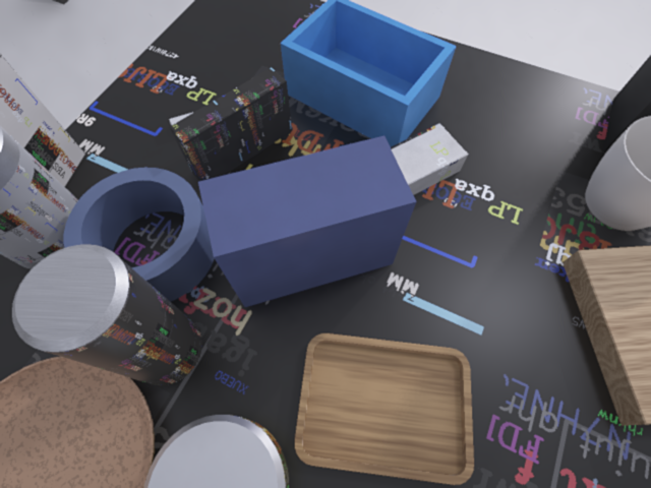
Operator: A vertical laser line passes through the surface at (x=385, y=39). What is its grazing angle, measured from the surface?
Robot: 0°
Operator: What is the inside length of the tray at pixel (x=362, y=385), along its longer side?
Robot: 10.8 cm
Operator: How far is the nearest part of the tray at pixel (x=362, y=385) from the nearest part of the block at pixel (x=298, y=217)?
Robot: 4.2 cm
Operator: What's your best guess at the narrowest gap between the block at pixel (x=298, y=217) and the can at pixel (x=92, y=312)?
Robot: 3.8 cm
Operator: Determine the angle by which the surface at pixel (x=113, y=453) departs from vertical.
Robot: 90°
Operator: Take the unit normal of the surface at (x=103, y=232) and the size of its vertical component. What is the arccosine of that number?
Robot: 90°
